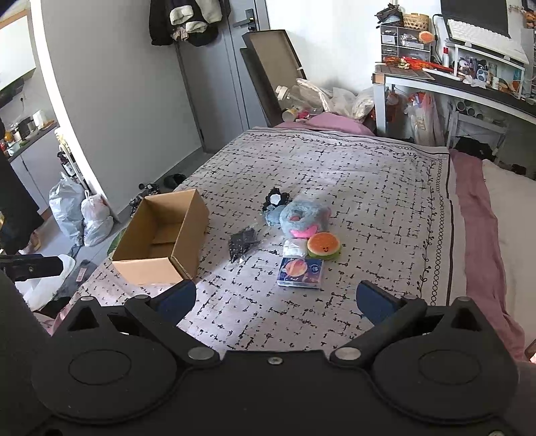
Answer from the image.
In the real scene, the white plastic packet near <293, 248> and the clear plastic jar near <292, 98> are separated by 849 millimetres, point to point.
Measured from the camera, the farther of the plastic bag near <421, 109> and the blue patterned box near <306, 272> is the plastic bag.
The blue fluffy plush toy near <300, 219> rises 61 millimetres from the bed.
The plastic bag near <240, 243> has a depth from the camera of 491 millimetres.
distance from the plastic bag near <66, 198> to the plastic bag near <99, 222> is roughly 310 millimetres
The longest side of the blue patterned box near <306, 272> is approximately 72 millimetres.
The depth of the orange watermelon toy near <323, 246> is 438 millimetres.
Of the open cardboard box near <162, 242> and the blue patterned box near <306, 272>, the blue patterned box is less tall.
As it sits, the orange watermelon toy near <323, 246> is 32 millimetres tall.
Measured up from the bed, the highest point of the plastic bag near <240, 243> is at 23 millimetres.
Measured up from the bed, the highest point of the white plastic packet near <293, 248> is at 30 millimetres.
